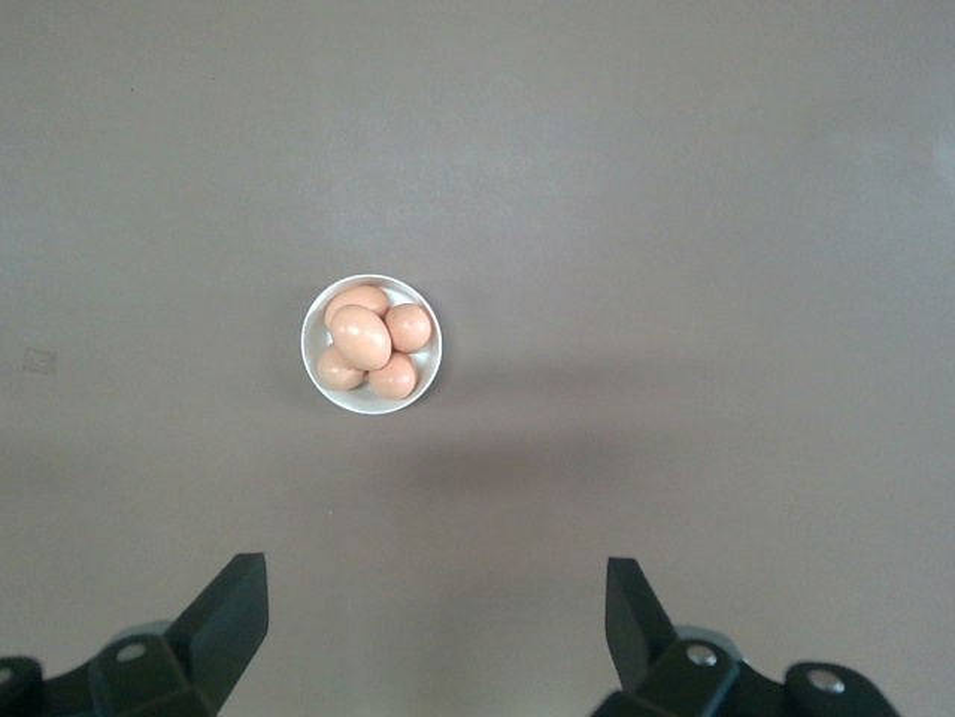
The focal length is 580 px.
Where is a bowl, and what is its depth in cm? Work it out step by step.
Pixel: (360, 399)
Opposite edges: (371, 275), (371, 414)
Size in pixels = 414 − 275 = 139 px
Actual size ≈ 12.0 cm
Depth = focal length × actual size / size in pixels = 580 × 12.0 / 139 = 50.1 cm
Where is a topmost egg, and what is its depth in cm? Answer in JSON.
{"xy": [369, 298], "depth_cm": 49.6}
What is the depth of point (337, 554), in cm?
56.6
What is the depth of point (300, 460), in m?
0.552
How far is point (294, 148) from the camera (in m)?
0.508
